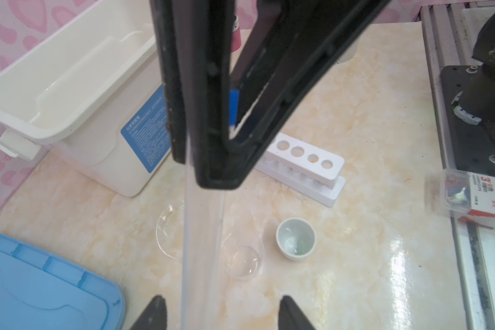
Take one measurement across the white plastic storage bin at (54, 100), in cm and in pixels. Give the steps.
True span ≈ 27.9 cm
Edge pixels: (46, 38), (149, 178)
Span in the image = √((149 − 46)² + (178 − 38)²) = 174 px
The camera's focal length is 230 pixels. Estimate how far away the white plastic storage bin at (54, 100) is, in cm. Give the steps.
Depth = focal length × true span ÷ span in the image = 230 × 27.9 ÷ 174 = 36.9 cm
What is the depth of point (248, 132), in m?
0.07
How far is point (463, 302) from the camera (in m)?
0.23
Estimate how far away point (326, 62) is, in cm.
6.2
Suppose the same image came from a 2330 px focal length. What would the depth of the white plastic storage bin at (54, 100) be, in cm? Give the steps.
Depth = focal length × true span ÷ span in the image = 2330 × 27.9 ÷ 174 = 373.6 cm
